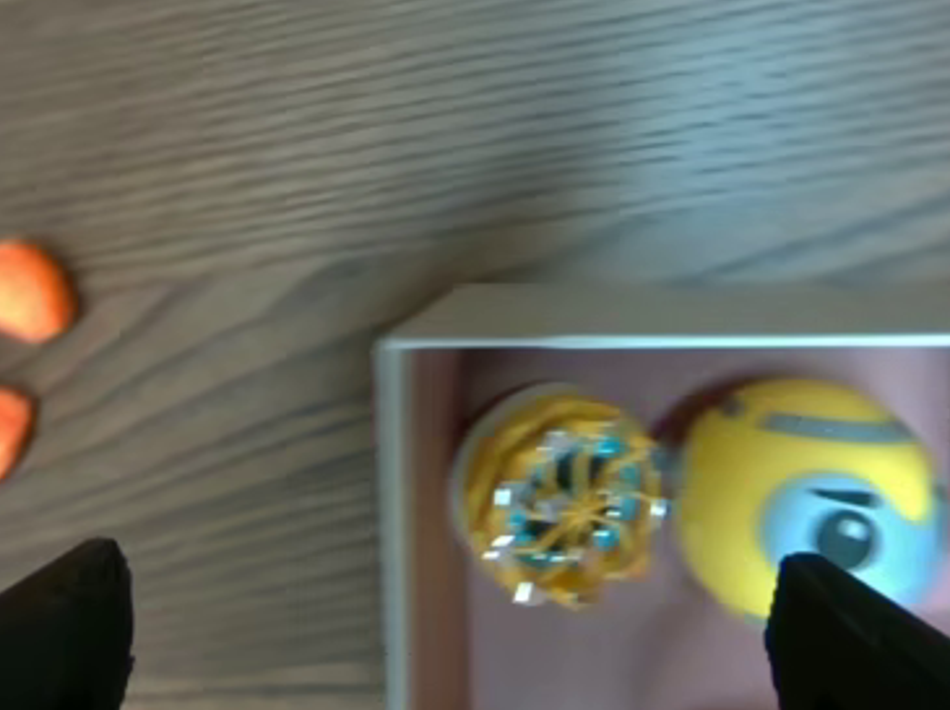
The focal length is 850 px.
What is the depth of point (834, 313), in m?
0.177
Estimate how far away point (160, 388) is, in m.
0.250
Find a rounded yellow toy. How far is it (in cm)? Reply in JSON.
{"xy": [808, 466], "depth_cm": 17.7}
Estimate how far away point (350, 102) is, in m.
0.235
